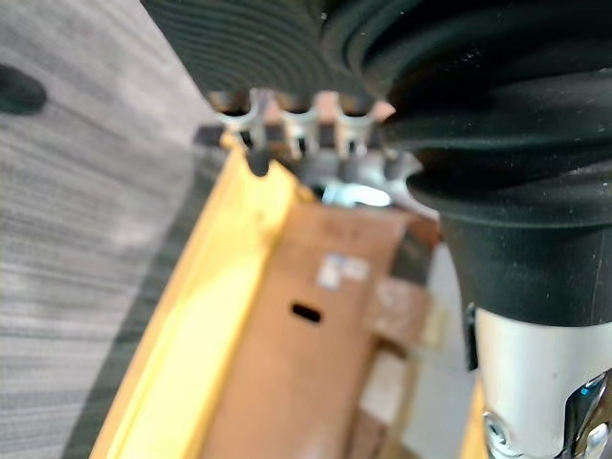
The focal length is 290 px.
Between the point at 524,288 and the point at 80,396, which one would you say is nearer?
the point at 524,288

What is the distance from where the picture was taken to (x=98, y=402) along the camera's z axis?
0.58m

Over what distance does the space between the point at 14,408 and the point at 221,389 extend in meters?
0.34

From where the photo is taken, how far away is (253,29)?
0.200 ft

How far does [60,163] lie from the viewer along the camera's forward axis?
1.578 feet

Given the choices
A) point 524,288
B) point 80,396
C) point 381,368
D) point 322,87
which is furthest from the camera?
point 80,396

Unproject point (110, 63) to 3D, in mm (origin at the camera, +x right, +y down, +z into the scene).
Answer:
(-360, -309, 502)

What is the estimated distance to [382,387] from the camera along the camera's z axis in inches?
17.30

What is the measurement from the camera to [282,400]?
0.50m

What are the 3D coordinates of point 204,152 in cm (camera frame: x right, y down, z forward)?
(-25.3, -19.8, 65.3)

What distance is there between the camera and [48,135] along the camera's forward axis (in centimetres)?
46.4

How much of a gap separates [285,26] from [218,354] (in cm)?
59.7

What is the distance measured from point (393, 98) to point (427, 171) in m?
0.02

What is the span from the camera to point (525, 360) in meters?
0.06

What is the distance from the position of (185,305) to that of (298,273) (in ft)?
0.67

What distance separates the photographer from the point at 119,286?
0.58 m

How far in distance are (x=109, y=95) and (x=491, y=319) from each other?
2.172 ft

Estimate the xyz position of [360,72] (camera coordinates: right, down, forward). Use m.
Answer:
(0.010, -0.037, 0.064)

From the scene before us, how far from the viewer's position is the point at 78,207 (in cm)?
50.9

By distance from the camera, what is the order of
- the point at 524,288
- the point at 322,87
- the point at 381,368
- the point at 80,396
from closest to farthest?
1. the point at 524,288
2. the point at 322,87
3. the point at 381,368
4. the point at 80,396

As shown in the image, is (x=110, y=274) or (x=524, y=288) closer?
(x=524, y=288)
